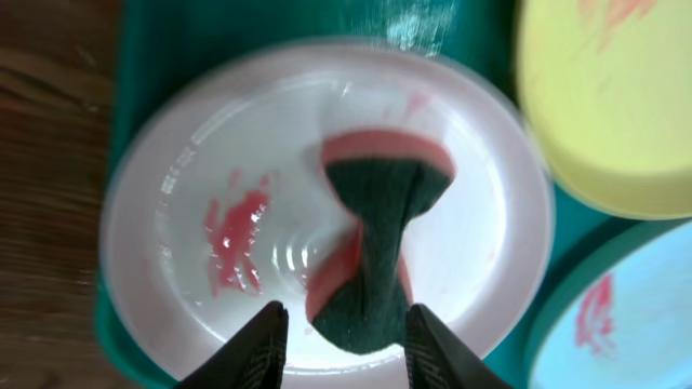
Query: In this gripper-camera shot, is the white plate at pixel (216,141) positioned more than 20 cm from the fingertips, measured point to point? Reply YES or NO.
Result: NO.
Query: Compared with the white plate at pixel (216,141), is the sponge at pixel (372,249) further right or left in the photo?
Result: Right.
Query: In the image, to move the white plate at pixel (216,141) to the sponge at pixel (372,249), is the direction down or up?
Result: Down.
